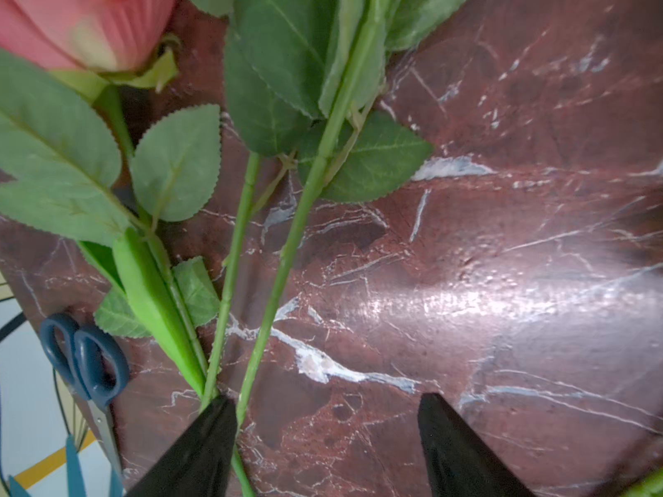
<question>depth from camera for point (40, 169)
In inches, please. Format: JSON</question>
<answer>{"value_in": 4.2}</answer>
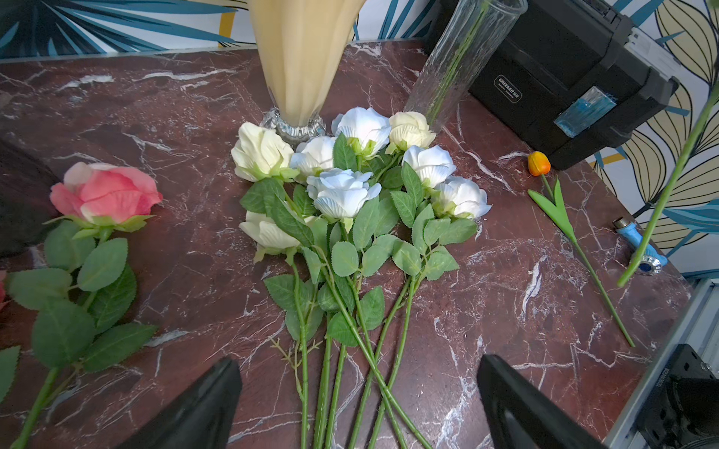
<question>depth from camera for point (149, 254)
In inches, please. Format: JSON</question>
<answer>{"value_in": 10.5}</answer>
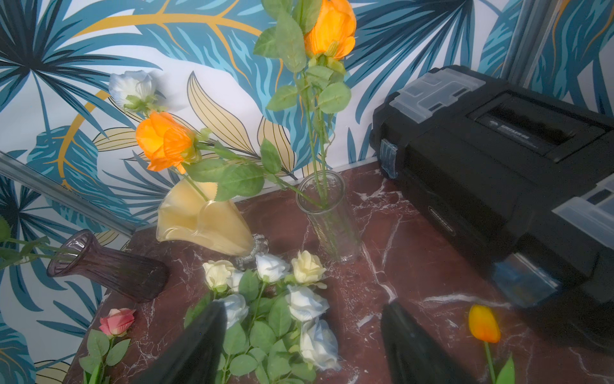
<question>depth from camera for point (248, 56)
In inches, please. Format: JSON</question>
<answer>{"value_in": 16.9}</answer>
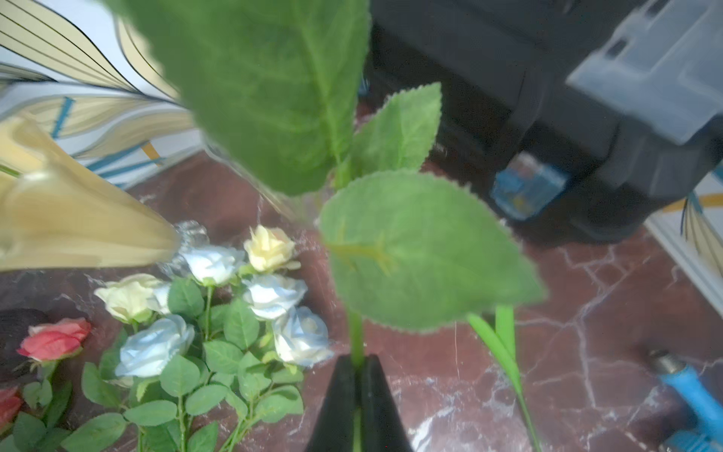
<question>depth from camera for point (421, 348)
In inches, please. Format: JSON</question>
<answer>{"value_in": 12.6}</answer>
